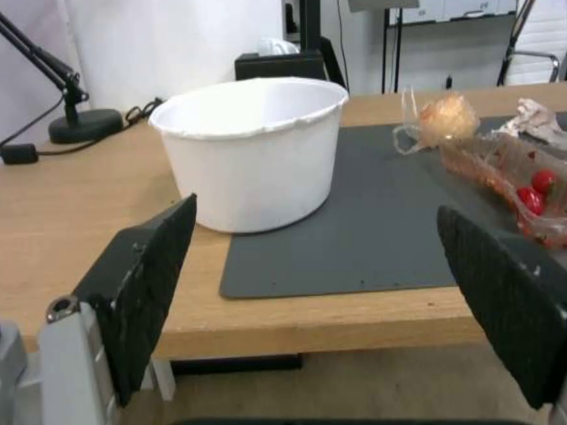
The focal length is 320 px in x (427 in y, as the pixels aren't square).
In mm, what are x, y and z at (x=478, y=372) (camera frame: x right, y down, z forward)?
(719, 443, 1123)

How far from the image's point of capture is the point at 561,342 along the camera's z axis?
0.070 m

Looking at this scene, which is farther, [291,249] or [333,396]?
[333,396]

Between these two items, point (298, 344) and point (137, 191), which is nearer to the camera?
point (298, 344)

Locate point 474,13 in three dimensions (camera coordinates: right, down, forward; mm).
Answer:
(1638, -1282, 2622)

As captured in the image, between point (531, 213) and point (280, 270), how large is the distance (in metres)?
0.233

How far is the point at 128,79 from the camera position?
33.22 inches

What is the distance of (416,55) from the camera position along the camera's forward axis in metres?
2.929

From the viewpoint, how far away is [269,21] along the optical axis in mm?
786

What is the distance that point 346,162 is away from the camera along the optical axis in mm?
469

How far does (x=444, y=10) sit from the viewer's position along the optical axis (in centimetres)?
262.0

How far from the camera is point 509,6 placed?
8.554ft

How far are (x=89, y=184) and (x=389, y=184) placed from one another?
44.1 centimetres

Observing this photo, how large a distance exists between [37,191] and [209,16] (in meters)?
0.500

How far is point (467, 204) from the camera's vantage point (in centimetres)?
35.2

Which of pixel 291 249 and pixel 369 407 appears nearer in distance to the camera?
pixel 291 249

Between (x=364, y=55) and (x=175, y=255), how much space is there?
3.146 meters

